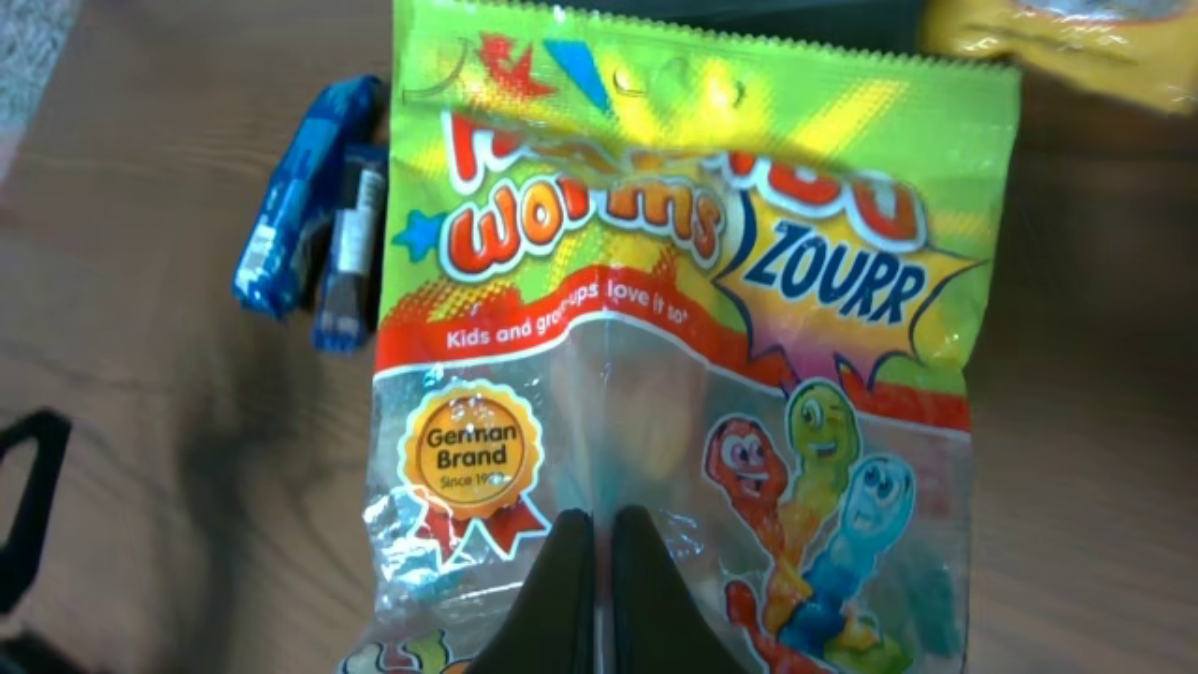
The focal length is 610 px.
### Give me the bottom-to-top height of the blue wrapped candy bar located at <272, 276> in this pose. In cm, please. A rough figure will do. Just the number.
4

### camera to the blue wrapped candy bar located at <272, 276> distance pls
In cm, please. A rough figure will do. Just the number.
39

